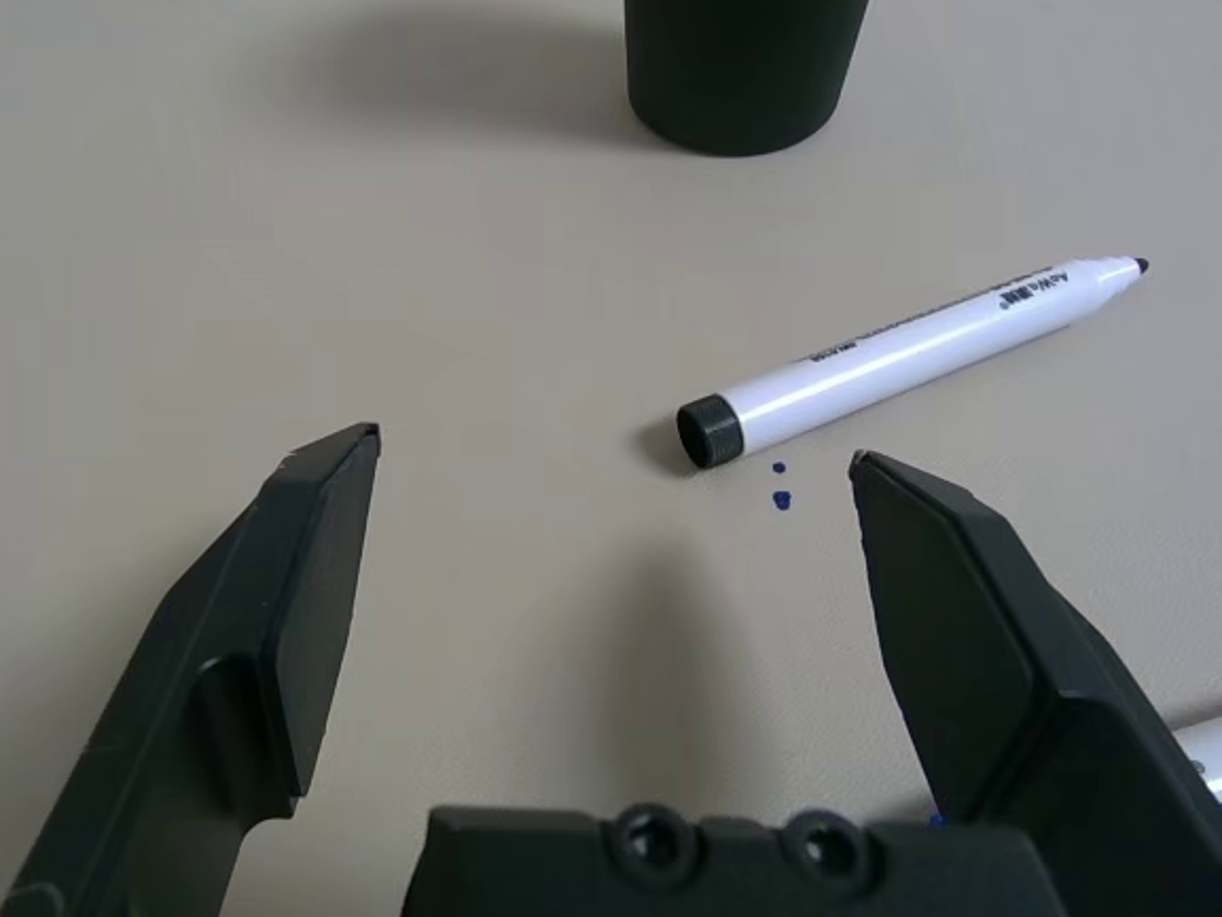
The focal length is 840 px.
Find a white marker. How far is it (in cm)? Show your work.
Location: (875, 367)
Edges: (902, 322), (925, 379)
Size in the image = sqrt((925 - 902)^2 + (379 - 322)^2) = 61 px
Actual size: about 1.3 cm
Distance = focal length * actual size / size in the image = 840 * 1.3 / 61 = 17.9 cm
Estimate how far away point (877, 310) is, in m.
0.194
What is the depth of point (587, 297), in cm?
20.4
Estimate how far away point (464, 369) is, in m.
0.193
